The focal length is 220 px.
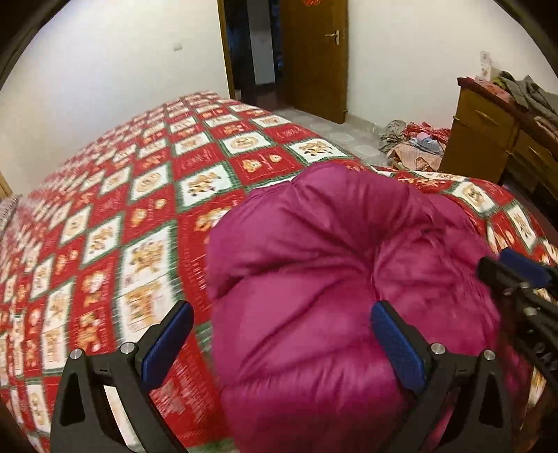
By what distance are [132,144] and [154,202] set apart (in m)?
0.32

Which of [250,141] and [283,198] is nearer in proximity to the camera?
[283,198]

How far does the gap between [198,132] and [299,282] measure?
389mm

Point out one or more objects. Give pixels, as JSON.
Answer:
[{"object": "jacket", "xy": [342, 278]}]

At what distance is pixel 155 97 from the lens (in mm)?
1180

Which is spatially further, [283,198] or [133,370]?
[283,198]

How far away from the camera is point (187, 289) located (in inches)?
6.38

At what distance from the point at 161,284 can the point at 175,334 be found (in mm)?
99

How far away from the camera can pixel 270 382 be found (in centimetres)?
8.9

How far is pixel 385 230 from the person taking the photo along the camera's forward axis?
0.452 feet

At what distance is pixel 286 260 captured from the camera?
124 mm

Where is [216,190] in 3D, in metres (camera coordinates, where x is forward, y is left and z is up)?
(0.235, 0.074, 0.058)

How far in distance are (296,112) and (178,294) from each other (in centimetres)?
228.6

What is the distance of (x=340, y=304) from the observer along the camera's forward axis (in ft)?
0.37

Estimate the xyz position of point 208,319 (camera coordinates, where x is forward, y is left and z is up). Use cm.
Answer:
(14.6, 5.4, -5.8)

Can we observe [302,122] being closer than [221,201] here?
No

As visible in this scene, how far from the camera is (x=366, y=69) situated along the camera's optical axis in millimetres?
1158

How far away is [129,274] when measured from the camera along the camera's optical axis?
172 millimetres
